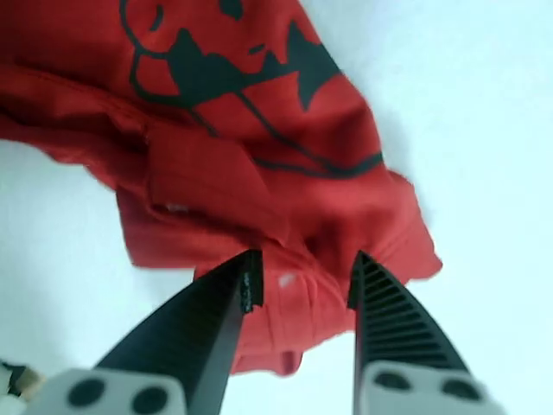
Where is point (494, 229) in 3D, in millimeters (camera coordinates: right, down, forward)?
(108, 13, 192)

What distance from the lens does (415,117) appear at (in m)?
0.17

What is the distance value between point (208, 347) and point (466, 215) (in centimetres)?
14.9

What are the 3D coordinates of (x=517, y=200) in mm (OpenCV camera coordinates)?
(115, -1, 185)

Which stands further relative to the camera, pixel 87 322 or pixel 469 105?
pixel 87 322

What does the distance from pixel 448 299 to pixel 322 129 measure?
0.396 ft

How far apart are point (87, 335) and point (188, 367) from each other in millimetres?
165

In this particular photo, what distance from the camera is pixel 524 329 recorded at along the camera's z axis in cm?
21.8

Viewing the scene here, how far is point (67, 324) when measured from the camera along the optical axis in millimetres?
215

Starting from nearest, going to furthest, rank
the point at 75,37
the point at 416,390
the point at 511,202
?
the point at 416,390
the point at 75,37
the point at 511,202

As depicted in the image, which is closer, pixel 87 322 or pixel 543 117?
pixel 543 117

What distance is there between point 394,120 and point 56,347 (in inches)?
8.49

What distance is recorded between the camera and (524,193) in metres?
0.18

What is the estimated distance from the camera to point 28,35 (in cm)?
15.0

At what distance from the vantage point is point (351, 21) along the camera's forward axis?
0.503 ft

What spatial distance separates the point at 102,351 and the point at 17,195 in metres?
0.10

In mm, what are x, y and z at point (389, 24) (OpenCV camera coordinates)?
(46, -69, 154)

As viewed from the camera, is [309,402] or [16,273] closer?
[16,273]

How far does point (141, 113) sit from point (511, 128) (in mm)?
156

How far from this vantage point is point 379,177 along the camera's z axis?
160 mm

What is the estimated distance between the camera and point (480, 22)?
154mm

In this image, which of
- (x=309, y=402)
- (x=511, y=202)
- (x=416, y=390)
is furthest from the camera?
(x=309, y=402)

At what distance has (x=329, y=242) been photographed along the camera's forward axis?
0.17 m
